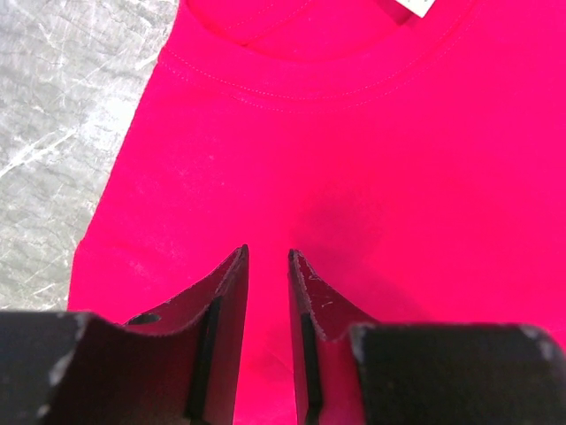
Prompt: What's the distance to the point at (265, 205) from the camera position? (Unit: inches)
Response: approximately 7.5in

Prompt: depth of the point at (264, 383)
(Unit: inches)
Response: approximately 8.3in

Prompt: which is nearer, the point at (425, 158) or the point at (173, 304)
Response: the point at (173, 304)

Prompt: How far do you reckon the point at (173, 304) is from the point at (265, 205)? (Unit: inches)
Response: approximately 4.3in

